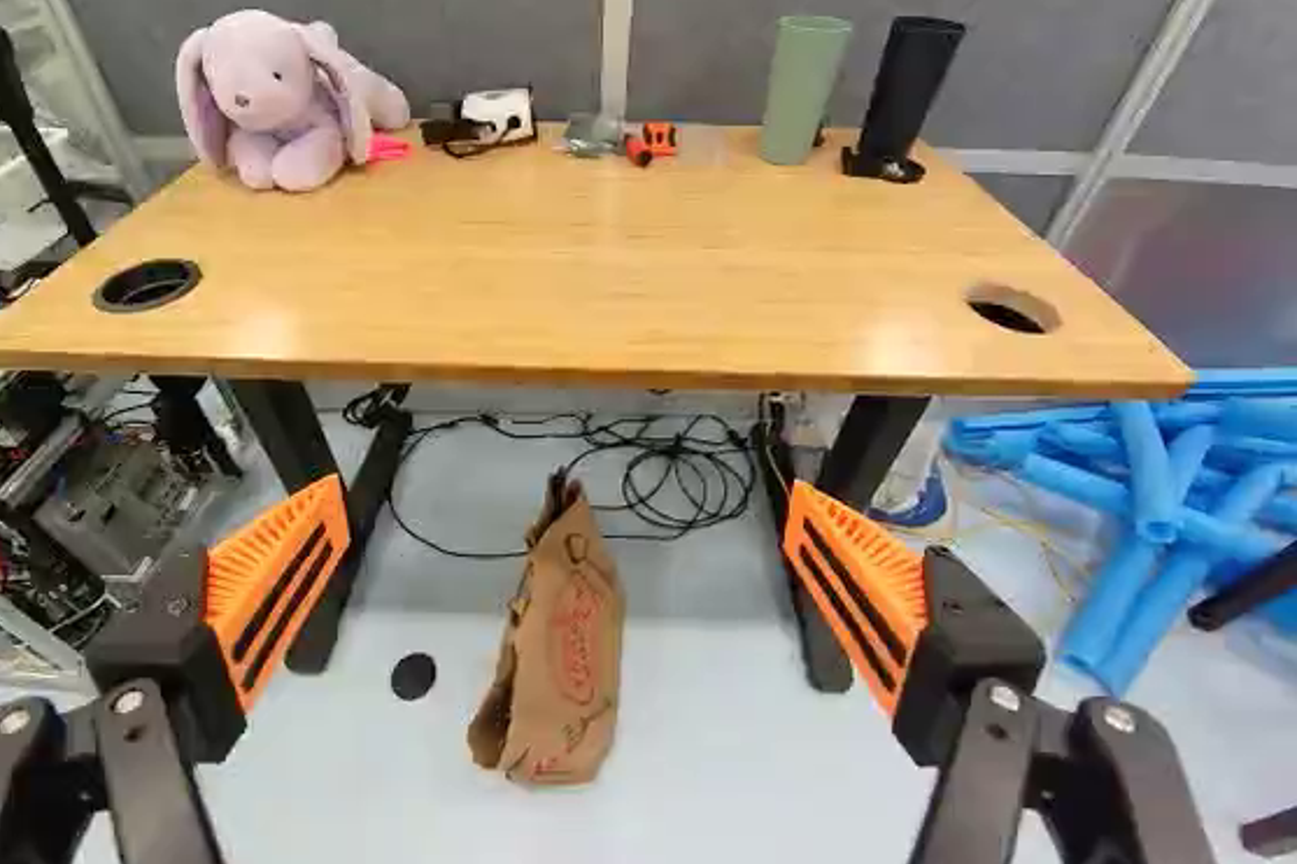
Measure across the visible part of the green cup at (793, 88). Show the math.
True size: about 7.6 cm
Edge pixels: (769, 85), (829, 94)
Size in the image = sqrt((829 - 769)^2 + (94 - 85)^2) = 61 px
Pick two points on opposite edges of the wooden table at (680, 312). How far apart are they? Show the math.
True size: about 105.9 cm
Edge pixels: (33, 289), (1143, 329)
Size in the image = sqrt((1143 - 33)^2 + (329 - 289)^2) = 1111 px
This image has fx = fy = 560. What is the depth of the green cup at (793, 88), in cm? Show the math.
Distance from the camera = focal length * true size / size in the image = 560 * 7.6 / 61 = 69.8 cm
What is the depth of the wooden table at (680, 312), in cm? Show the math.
Distance from the camera = focal length * true size / size in the image = 560 * 105.9 / 1111 = 53.4 cm
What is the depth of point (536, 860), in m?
0.759
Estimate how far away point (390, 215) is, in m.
0.653
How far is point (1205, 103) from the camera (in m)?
0.918
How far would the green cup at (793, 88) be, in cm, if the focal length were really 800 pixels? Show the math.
Distance from the camera = focal length * true size / size in the image = 800 * 7.6 / 61 = 99.7 cm
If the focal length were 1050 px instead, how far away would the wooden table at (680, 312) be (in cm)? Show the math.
Distance from the camera = focal length * true size / size in the image = 1050 * 105.9 / 1111 = 100.1 cm
